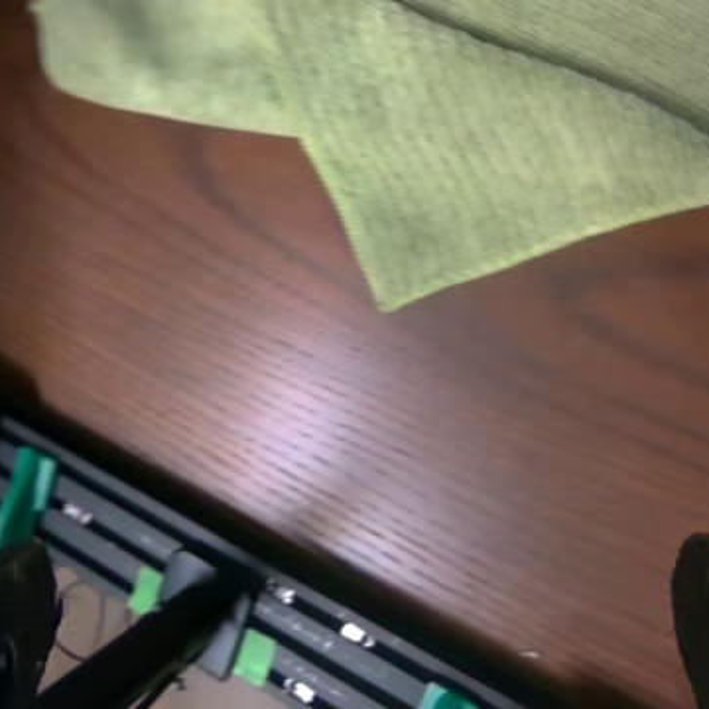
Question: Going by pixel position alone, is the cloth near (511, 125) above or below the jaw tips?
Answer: In the image, the cloth near (511, 125) is above the jaw tips.

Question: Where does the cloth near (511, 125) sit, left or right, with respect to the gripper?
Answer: In the photo, the cloth near (511, 125) is found to the right of the gripper.

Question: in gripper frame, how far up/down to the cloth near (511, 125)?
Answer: For the arm to point straight at the cloth near (511, 125), its up/down shift in the tool frame is 4.8 cm up.

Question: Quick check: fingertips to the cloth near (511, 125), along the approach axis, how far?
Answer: Measured along the approach axis, the fingertips are short of the cloth near (511, 125) by 19.0 cm.

